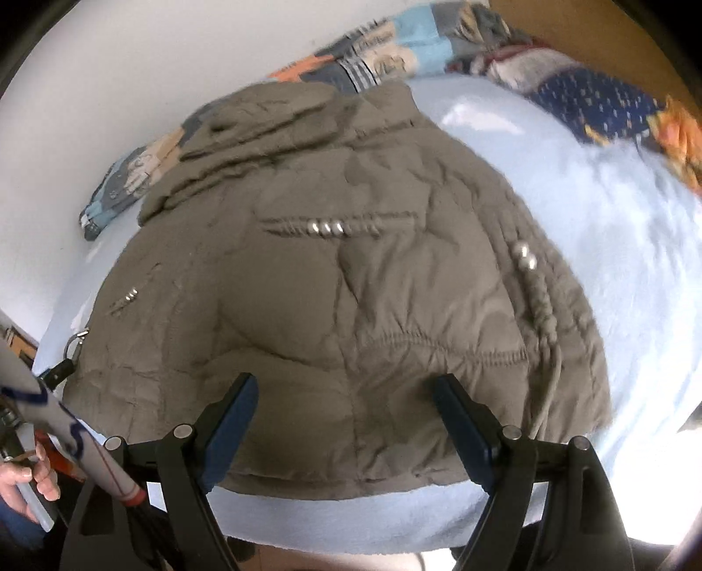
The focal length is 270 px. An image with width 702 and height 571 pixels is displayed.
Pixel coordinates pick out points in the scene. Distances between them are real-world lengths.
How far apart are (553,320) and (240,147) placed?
0.382m

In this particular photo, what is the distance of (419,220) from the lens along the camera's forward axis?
16.4 cm

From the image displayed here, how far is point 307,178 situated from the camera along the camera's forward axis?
0.241m

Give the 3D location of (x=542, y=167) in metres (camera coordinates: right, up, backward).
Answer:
(0.216, 0.149, -0.212)

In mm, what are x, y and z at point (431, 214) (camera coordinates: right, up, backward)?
(56, 58, -164)

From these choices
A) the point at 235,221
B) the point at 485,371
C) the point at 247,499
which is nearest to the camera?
the point at 485,371

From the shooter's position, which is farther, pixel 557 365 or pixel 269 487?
pixel 269 487

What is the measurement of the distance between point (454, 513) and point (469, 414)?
0.096 metres

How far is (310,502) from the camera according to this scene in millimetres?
136

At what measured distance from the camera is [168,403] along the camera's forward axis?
155 millimetres

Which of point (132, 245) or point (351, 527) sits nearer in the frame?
point (351, 527)

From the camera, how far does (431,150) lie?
207 mm

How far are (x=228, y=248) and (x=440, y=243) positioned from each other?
171 millimetres

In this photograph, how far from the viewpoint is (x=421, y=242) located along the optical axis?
0.155 meters

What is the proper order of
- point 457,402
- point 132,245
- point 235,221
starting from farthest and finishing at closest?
point 132,245 → point 235,221 → point 457,402

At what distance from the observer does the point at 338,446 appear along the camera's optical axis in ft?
0.393

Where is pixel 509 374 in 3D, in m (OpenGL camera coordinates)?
(0.077, -0.034, -0.107)

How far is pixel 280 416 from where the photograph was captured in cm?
13.2

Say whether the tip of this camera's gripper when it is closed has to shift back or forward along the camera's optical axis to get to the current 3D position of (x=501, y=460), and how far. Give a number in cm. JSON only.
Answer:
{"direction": "back", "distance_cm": 7.0}

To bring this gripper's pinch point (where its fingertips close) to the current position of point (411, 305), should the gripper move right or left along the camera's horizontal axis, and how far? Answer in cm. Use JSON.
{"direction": "right", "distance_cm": 3.3}

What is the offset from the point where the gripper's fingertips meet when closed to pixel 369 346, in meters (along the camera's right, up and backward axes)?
(0.011, 0.014, -0.009)

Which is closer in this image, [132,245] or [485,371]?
[485,371]

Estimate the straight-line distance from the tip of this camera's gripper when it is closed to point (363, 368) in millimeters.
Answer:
10

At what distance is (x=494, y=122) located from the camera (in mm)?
297

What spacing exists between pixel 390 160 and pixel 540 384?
0.681 ft

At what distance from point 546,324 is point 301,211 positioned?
0.619 feet

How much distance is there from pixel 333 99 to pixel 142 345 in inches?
15.59
